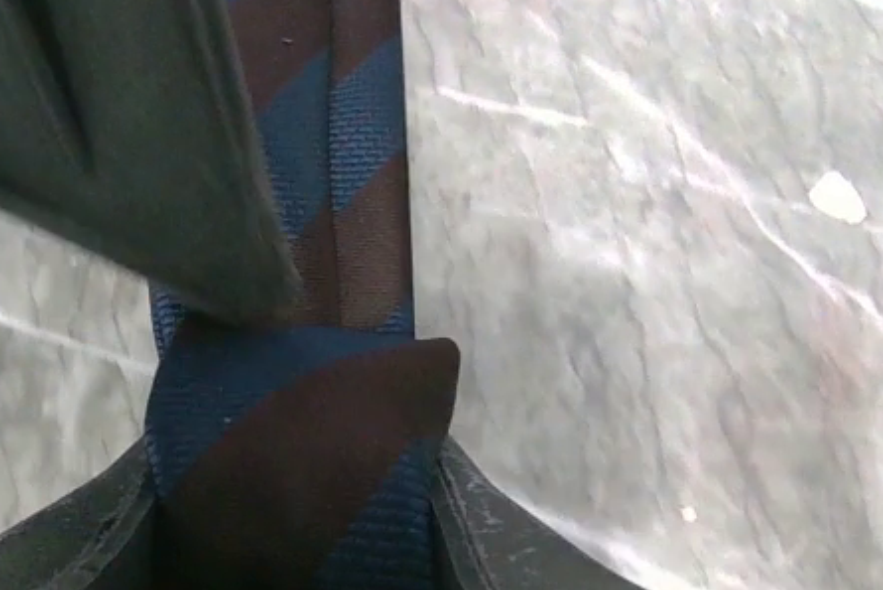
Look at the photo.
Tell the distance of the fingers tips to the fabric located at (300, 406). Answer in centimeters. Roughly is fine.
3
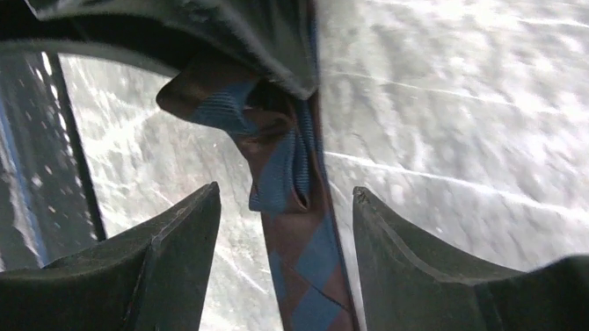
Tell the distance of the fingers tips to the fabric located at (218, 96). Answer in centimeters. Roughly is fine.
5
